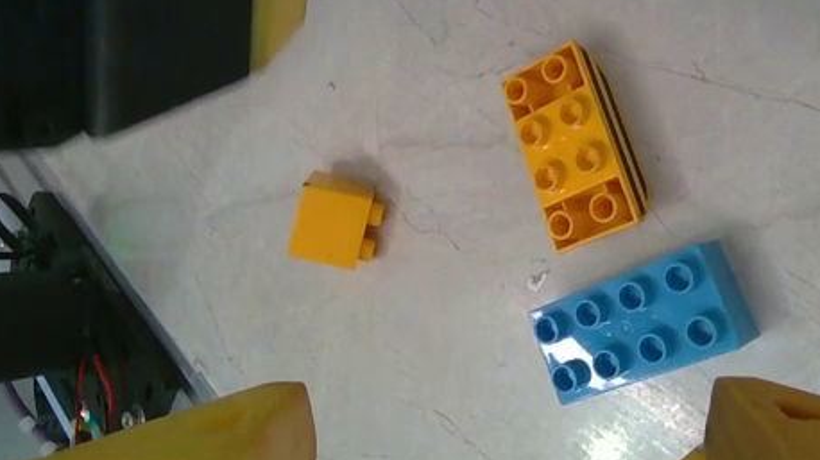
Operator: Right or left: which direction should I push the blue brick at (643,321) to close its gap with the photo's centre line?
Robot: Left.
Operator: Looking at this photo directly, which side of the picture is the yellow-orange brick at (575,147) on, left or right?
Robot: Right.
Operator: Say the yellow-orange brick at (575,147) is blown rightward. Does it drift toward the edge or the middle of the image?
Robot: The edge.
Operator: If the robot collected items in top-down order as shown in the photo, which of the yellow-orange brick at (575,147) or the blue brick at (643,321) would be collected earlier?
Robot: The yellow-orange brick.
